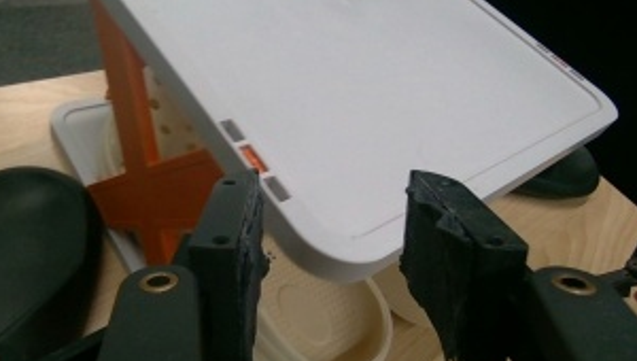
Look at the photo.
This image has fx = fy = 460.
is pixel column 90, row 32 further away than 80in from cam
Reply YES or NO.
NO.
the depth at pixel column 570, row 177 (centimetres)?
It's 51.3cm away.
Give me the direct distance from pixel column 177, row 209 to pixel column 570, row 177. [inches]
It's about 18.0in.
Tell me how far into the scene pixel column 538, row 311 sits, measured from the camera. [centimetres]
The camera is 6.7cm from pixel column 538, row 311.
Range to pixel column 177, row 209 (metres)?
0.197m, roughly.
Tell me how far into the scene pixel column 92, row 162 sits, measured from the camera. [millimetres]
Roughly 317mm.
